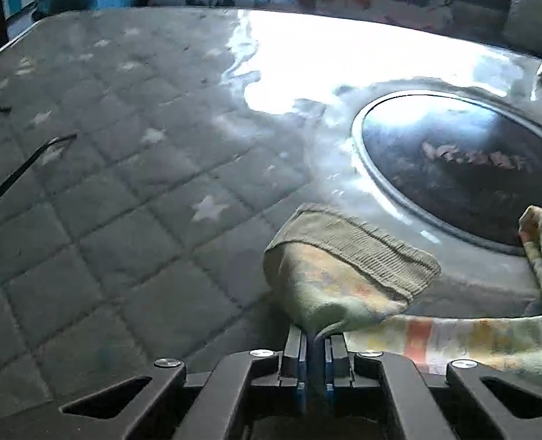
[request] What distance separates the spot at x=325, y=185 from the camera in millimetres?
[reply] About 309 millimeters.
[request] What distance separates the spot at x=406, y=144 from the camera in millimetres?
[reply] About 362 millimeters.
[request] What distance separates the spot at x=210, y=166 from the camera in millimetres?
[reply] About 318 millimeters.
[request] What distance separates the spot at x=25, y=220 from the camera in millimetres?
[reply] About 268 millimeters.
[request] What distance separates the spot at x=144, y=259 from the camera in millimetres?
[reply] About 250 millimeters.
